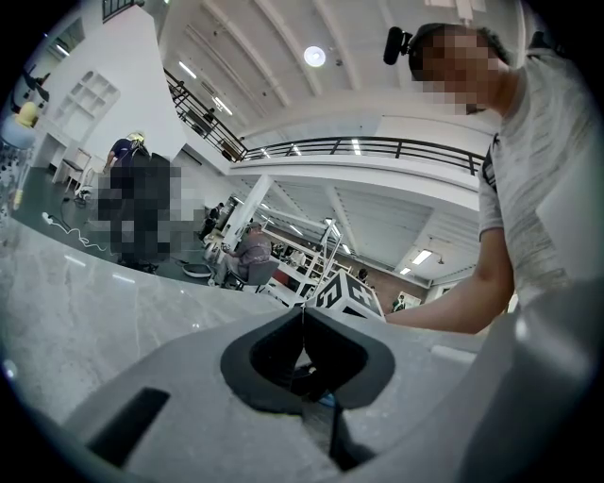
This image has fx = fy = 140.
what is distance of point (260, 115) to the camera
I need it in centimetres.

approximately 542.8 cm

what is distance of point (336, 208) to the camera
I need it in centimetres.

approximately 352.1 cm

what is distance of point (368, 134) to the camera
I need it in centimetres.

approximately 429.9 cm

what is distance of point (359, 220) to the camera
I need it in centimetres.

approximately 389.4 cm

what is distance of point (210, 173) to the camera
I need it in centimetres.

approximately 489.3 cm

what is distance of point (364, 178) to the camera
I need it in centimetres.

approximately 201.1 cm

